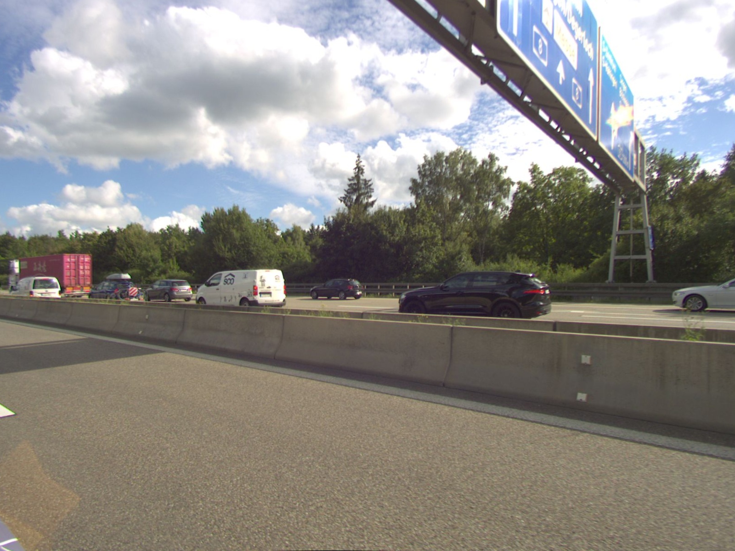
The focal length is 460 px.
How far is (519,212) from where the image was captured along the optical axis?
51.6 metres

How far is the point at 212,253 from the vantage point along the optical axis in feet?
192

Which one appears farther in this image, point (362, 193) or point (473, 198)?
point (362, 193)

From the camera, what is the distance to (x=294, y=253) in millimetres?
71823

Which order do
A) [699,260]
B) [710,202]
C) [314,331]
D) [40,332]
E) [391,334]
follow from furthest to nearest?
1. [710,202]
2. [699,260]
3. [40,332]
4. [314,331]
5. [391,334]

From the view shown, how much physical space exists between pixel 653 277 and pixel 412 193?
104ft

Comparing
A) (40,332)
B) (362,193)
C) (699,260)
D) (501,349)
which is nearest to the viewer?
(501,349)

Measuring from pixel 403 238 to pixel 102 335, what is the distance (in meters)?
29.6

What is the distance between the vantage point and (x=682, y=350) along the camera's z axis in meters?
4.95

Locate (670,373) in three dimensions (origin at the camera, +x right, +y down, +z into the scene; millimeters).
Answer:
(3117, 980, 4977)

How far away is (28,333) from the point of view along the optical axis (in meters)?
13.1

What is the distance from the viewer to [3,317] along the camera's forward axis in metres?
18.9

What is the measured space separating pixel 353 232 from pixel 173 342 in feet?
112

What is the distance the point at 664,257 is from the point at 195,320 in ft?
100

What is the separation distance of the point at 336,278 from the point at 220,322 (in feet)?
122

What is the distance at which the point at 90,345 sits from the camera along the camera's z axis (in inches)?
410

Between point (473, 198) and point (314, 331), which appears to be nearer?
point (314, 331)

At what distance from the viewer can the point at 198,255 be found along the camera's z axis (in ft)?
185

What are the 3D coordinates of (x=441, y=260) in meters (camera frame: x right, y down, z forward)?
(6.96, -1.39, 44.26)

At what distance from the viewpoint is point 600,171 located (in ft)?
76.4

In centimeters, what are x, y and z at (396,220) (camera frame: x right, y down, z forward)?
(261, -495, 4240)

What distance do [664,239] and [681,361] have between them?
27.4 meters

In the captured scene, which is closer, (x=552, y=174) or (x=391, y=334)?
(x=391, y=334)
